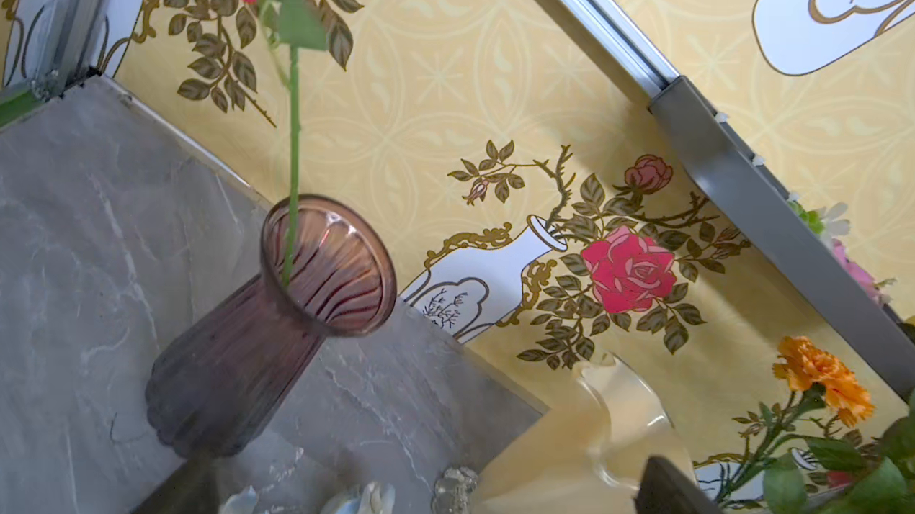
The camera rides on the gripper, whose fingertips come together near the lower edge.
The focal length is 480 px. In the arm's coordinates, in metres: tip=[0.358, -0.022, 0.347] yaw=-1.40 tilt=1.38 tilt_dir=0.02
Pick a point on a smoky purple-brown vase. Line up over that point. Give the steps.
Smoky purple-brown vase: pixel (227, 371)
Where the gripper would land: below the image
Offset right in the image ≈ 0.017 m
Offset up in the image ≈ 0.145 m
Image right, in the arm's axes = (cos(yaw), sin(yaw)) = (cos(-1.40), sin(-1.40)) = (0.170, -0.985)
Image up, in the arm's axes = (-sin(yaw), cos(yaw)) = (0.985, 0.170)
Move = offset right * image right + offset up * image up = 0.017 * (0.170, -0.985) + 0.145 * (0.985, 0.170) = (0.146, 0.008) m
Target = tip + move = (0.358, -0.022) + (0.146, 0.008) = (0.504, -0.014) m
Length of the move = sqrt(0.146^2 + 0.008^2) = 0.146 m
Lined up before the move (within 0.02 m)? 0.146 >= 0.02, so no
